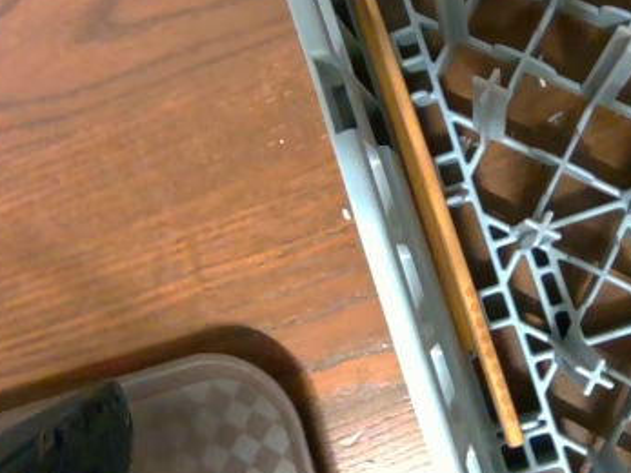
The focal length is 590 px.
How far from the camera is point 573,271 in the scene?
26.4cm

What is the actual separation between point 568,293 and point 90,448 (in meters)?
0.225

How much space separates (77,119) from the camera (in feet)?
1.168

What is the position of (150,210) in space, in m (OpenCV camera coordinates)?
(-0.089, -0.015, 0.340)

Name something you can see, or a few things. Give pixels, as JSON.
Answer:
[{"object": "wooden chopstick", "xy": [419, 199]}, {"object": "grey dishwasher rack", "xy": [628, 91]}]

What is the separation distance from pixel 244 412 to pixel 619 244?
0.667 feet

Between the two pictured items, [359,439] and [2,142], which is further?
[2,142]

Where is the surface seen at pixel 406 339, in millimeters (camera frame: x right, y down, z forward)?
(31, 34, 196)

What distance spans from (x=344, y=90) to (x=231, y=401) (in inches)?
6.97

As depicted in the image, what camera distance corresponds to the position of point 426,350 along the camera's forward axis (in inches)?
7.80

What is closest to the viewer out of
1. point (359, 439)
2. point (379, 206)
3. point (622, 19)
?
point (379, 206)

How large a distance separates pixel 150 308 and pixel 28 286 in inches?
2.98

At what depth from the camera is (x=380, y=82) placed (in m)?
0.282

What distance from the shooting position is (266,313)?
12.54 inches

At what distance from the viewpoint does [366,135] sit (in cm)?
22.4

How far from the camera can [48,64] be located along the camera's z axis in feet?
1.192

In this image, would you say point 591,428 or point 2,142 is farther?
point 2,142

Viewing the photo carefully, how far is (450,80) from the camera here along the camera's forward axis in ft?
0.951
